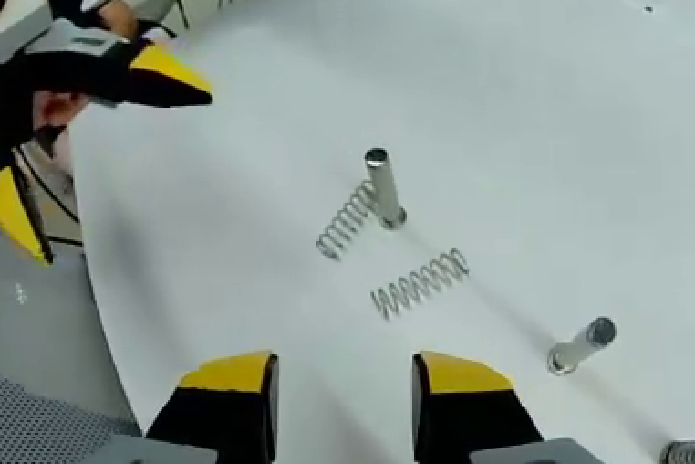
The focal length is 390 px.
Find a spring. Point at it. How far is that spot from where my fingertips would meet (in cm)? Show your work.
Where the fingertips would meet: pixel (345, 364), depth ≈ 12.5 cm
Spring: pixel (447, 269), depth ≈ 20.0 cm
Forward = object depth − fingertip depth = 20.0 − 12.5 = 7.5 cm
Right of the fingertips ≈ 5.8 cm
Down from the fingertips ≈ -1.8 cm
Total distance = √(forward² + right² + down²) = √(7.5² + 5.8² + (-1.8)²) = 9.7 cm
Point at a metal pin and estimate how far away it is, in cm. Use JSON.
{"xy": [385, 205], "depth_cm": 21.1}
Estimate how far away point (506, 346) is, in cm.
16.6
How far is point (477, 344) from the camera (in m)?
0.171
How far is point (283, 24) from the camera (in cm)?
42.8
